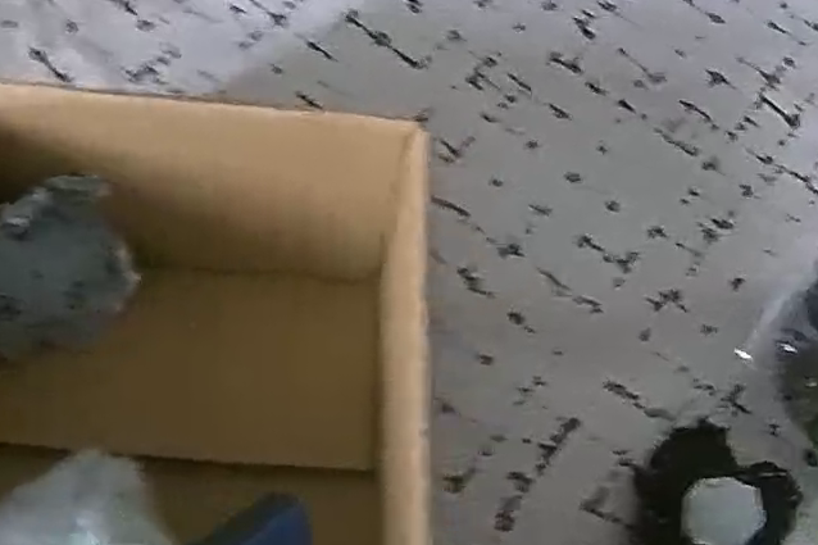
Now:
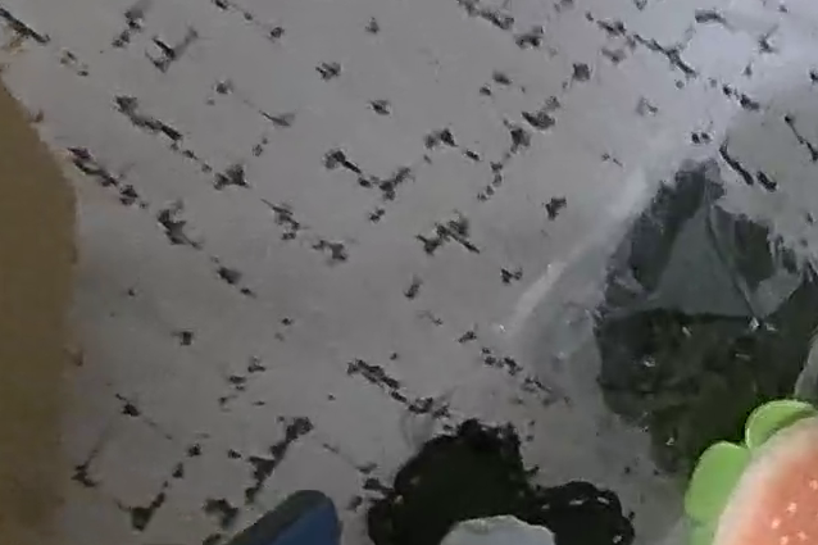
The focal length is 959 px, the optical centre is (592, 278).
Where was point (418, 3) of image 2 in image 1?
[632, 132]
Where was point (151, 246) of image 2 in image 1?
[457, 294]
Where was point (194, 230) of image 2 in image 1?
[487, 284]
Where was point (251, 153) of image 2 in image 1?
[523, 232]
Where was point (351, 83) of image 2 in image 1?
[590, 188]
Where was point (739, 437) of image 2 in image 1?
out of view
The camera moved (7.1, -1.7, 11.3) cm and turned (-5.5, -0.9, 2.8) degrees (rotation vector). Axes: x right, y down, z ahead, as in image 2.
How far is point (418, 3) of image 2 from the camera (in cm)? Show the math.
In image 1: (632, 132)
Lens distortion: too large to triangulate
Depth ~ 27.7 cm
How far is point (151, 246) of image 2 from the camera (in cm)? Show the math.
In image 1: (457, 294)
Lens distortion: too large to triangulate
Depth ~ 23.2 cm
